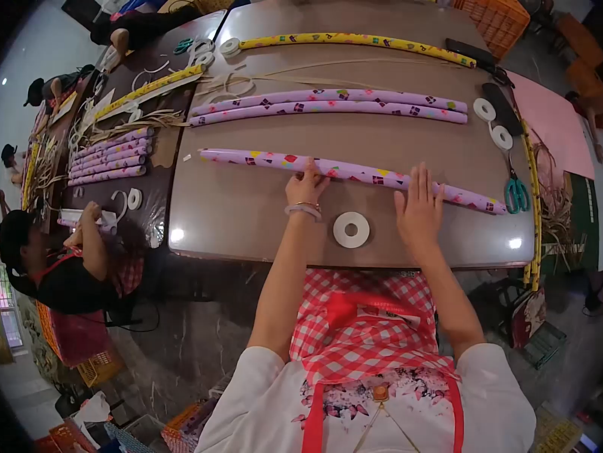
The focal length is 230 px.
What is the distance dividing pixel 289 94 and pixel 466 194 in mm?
445

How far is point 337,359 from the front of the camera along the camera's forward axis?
27.2cm

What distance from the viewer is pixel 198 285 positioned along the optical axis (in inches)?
49.42

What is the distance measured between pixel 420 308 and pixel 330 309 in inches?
8.57

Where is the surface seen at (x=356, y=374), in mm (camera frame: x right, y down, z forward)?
(62, 175, 227)

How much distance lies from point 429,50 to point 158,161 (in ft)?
2.731

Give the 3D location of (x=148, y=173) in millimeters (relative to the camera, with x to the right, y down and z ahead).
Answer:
(-468, -159, 578)

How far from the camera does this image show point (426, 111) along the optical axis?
16.41 inches

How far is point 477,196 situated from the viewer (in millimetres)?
373

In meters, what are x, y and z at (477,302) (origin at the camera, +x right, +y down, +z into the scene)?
(1.025, 0.448, 1.011)

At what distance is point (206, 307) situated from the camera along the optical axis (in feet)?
4.475

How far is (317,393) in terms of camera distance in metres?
0.209

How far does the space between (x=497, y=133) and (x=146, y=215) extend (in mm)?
986

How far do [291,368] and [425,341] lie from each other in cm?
29.5

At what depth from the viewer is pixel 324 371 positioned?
0.800 feet

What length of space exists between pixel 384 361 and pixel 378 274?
12.13 inches

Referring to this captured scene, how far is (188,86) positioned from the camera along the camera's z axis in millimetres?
579

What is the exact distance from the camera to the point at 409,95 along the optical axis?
42.5 centimetres
